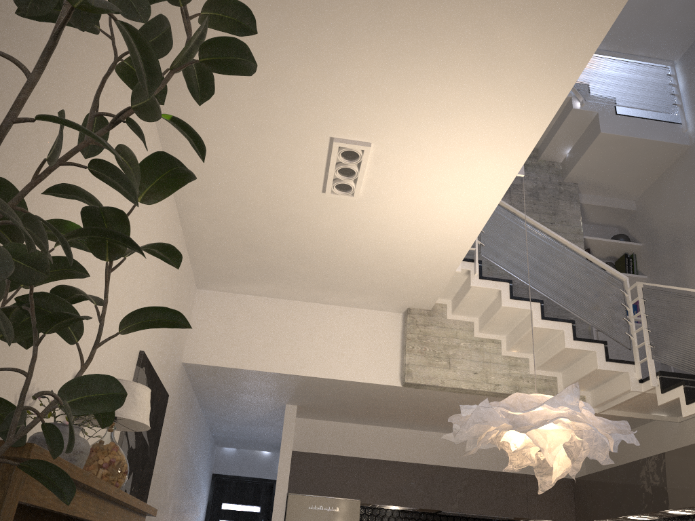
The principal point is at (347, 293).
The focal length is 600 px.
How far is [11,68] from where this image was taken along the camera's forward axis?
6.87ft

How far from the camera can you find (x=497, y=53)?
3.27 meters

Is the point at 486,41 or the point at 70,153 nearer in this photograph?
the point at 70,153

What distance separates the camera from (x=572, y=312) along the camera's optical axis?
5.58 metres

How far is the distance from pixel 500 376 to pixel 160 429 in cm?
336

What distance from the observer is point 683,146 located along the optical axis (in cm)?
662

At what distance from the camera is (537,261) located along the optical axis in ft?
18.9

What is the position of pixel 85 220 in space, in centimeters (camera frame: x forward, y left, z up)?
(159, 69, 19)

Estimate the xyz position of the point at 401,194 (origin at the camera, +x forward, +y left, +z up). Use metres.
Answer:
(4.53, -0.41, 0.75)

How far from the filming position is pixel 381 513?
7449mm

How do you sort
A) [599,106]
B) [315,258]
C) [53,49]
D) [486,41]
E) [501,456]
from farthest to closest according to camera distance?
[501,456] → [599,106] → [315,258] → [486,41] → [53,49]

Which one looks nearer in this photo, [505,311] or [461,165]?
[461,165]

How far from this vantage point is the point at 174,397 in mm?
5835

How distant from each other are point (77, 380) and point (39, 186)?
1304 mm

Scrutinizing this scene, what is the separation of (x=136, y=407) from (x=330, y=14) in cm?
226

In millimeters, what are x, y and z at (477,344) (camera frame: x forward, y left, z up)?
(6305, -1364, -539)

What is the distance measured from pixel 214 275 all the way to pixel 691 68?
226 inches

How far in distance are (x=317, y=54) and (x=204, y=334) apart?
356cm

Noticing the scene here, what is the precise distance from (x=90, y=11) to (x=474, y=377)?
563 centimetres

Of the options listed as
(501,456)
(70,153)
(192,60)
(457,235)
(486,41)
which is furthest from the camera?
(501,456)

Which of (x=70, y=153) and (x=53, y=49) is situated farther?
(x=70, y=153)

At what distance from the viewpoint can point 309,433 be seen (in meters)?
7.76

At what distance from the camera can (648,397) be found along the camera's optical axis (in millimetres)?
5675
